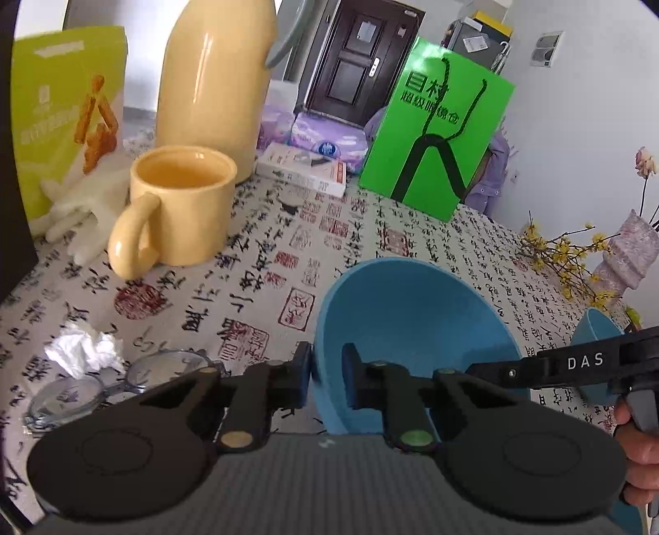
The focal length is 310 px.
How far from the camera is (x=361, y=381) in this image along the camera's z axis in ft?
0.326

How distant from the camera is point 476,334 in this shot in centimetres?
20.1

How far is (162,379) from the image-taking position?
167 millimetres

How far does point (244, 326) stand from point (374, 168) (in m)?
0.353

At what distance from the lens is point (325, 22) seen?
3.149m

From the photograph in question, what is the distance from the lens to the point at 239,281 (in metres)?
0.256

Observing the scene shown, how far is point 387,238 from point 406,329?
0.643ft

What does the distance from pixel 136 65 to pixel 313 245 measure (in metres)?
3.269

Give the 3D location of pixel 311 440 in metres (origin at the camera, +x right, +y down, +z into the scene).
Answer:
(-0.004, 0.036, 0.059)

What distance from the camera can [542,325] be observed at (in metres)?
0.362

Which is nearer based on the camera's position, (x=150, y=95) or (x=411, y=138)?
(x=411, y=138)

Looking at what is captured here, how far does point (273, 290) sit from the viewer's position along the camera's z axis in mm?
261

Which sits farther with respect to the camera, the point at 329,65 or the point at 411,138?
the point at 329,65

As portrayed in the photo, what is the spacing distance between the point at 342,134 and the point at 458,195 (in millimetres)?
221

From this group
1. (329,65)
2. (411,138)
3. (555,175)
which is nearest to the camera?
(411,138)

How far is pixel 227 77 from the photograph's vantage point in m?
0.266

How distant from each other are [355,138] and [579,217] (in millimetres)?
1231

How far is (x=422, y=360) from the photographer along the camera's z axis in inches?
8.46

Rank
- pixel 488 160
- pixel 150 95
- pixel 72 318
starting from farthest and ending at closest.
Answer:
pixel 150 95 → pixel 488 160 → pixel 72 318

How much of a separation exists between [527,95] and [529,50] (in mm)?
514

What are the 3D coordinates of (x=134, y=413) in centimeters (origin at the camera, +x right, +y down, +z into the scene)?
(-4.8, 3.5, 5.9)

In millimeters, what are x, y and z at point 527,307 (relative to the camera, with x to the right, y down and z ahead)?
(292, 49, 383)

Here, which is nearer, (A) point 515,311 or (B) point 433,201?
(A) point 515,311
